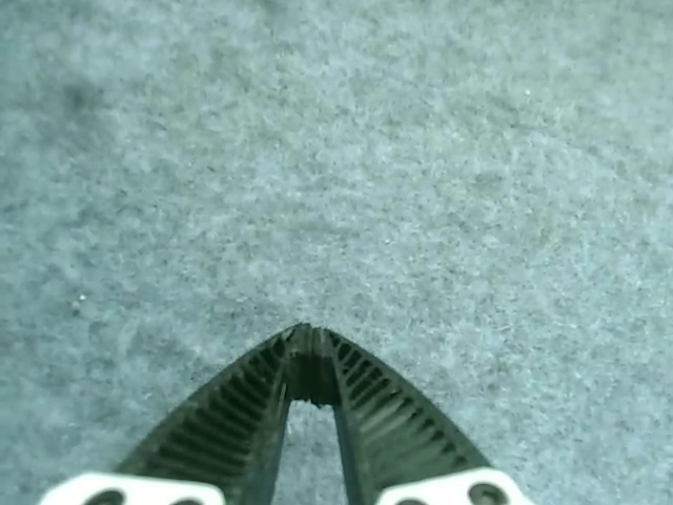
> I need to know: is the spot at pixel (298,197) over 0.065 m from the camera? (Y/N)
Y.
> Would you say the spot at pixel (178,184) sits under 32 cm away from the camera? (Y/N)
Y.
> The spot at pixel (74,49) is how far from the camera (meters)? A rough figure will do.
Approx. 0.14 m.
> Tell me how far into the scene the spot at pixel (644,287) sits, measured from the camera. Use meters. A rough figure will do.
Approx. 0.17 m.
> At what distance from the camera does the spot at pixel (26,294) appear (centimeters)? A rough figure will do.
Approx. 12 cm.
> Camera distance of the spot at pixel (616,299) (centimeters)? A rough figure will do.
Approx. 17 cm.
